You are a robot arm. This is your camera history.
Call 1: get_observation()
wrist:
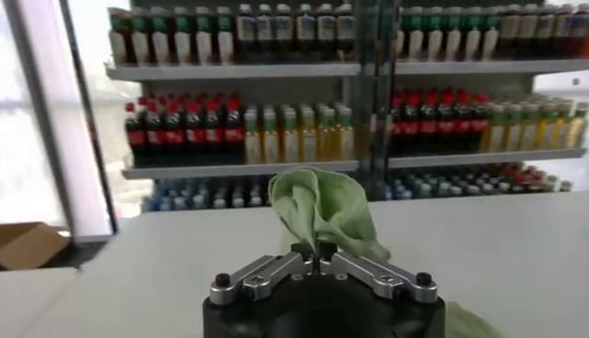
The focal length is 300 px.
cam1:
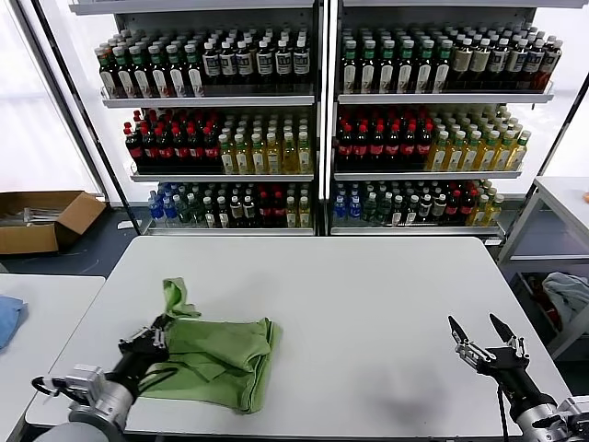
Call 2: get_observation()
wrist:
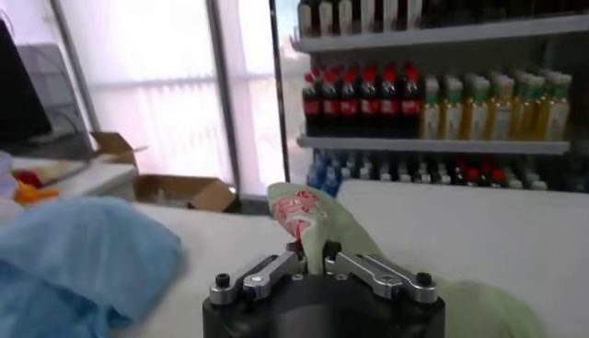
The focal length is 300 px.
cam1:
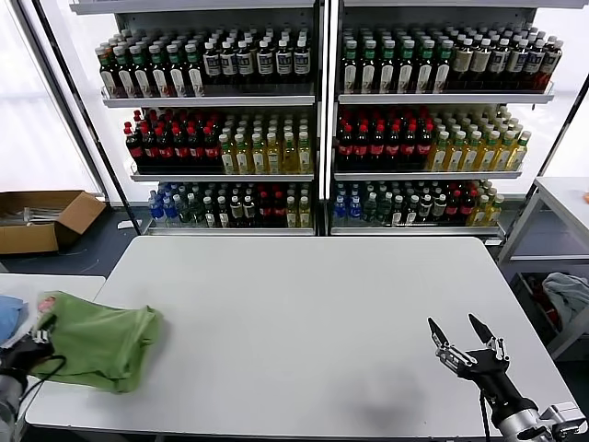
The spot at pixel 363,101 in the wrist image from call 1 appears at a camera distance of 110.9 cm.
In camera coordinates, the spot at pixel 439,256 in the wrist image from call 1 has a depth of 47.8 cm.
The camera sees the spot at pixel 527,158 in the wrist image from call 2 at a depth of 115.7 cm.
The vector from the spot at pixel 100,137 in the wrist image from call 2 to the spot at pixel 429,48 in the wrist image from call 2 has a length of 229.3 cm.
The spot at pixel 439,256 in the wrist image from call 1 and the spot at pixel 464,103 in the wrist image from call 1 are 93.4 cm apart.
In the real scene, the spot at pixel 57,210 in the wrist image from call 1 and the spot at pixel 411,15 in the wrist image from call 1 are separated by 212.5 cm, point to point.
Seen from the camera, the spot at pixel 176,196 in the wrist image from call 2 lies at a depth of 224.1 cm.
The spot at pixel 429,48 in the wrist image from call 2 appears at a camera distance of 123.1 cm.
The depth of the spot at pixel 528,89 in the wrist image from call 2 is 94.7 cm.
